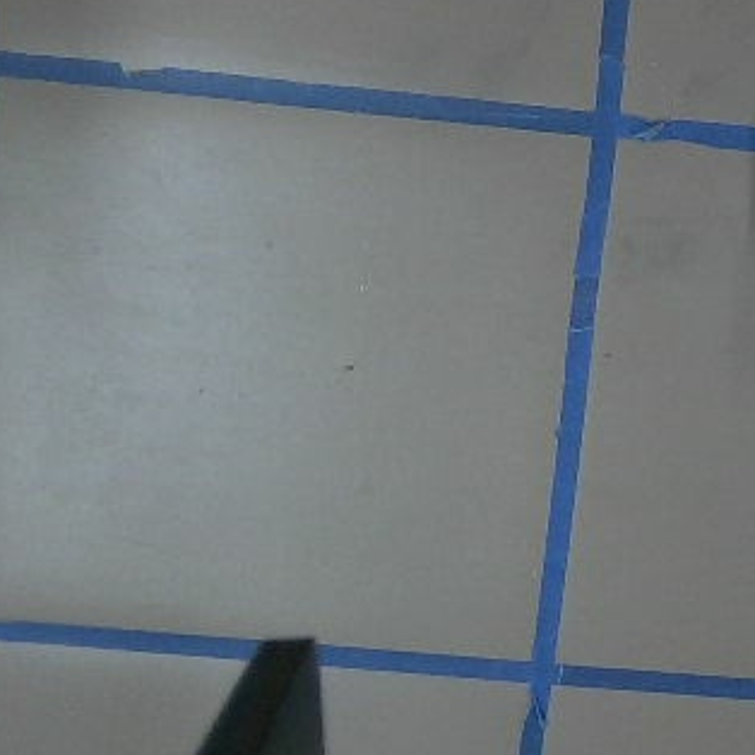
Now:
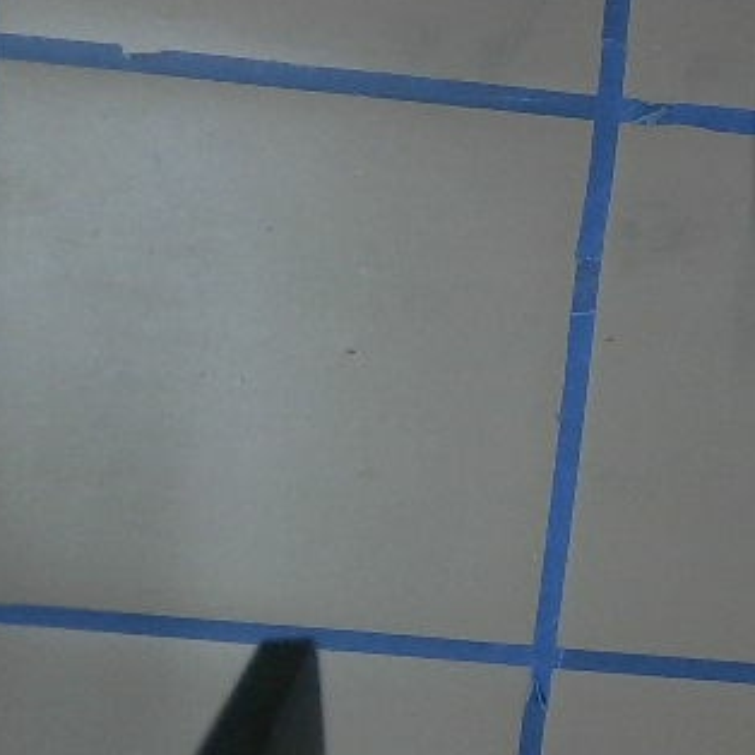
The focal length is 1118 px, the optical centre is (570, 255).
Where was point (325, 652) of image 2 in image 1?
[326, 668]
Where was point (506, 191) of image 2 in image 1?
[504, 207]
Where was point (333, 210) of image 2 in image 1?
[331, 226]
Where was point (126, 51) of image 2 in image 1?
[125, 69]
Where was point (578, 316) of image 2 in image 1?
[576, 332]
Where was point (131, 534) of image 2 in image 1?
[129, 551]
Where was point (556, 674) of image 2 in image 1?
[555, 691]
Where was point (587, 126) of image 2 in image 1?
[586, 142]
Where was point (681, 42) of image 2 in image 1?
[679, 58]
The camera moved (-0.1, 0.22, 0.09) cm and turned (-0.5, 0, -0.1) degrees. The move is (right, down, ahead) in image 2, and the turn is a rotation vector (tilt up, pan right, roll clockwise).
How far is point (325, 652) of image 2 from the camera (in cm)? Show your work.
In image 1: (326, 668)
Lens distortion: small
Corrected for the turn = (326, 668) rotated by (0.5, 0, 0.1) degrees = (326, 657)
Disparity in y = 657 - 652 = 5 px, too small to triangulate
Estimated depth ≈ 48.2 cm
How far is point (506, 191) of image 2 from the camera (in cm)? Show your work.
In image 1: (504, 207)
Lens distortion: small
Corrected for the turn = (504, 207) rotated by (0.5, 0, 0.1) degrees = (504, 197)
Disparity in y = 197 - 191 = 6 px, too small to triangulate
Estimated depth ≈ 44.8 cm
